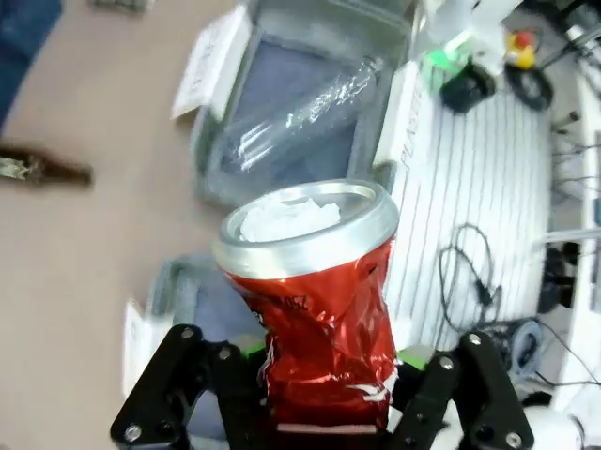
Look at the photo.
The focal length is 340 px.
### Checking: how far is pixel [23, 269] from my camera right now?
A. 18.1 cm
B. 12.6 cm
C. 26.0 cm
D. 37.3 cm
D. 37.3 cm

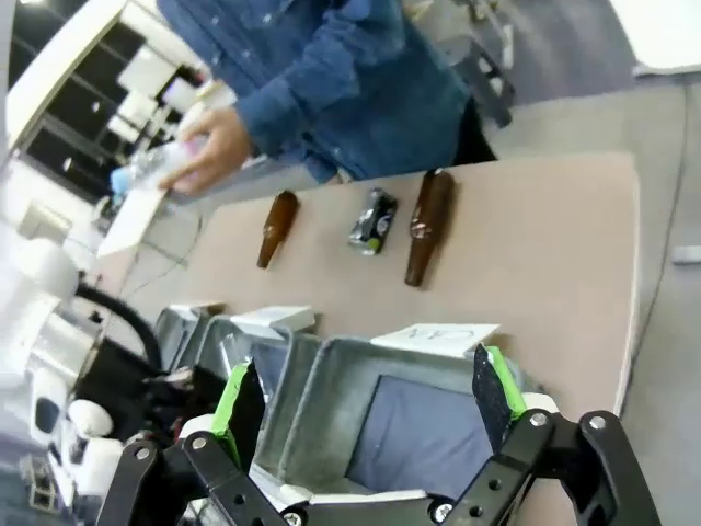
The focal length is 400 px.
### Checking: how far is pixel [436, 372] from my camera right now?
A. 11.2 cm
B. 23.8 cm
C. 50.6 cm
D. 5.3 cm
C. 50.6 cm

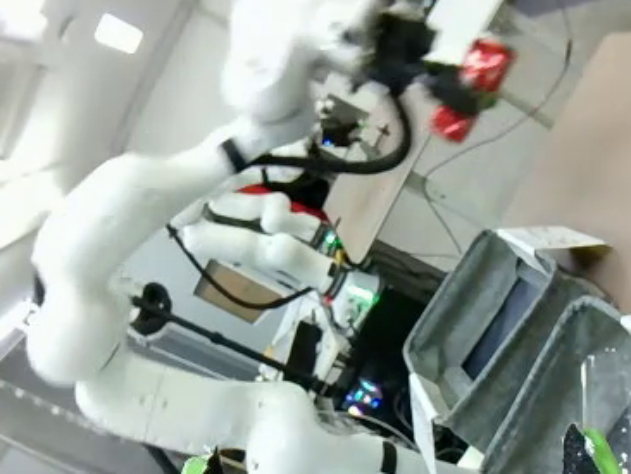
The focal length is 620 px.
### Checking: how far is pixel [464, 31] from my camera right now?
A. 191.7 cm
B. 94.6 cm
A. 191.7 cm

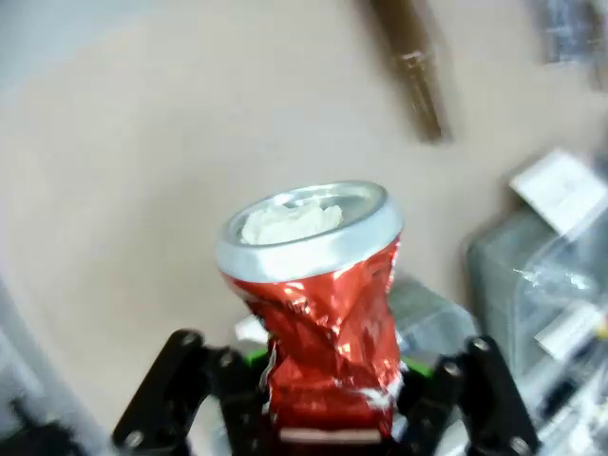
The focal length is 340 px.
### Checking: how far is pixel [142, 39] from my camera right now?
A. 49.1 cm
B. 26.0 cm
B. 26.0 cm

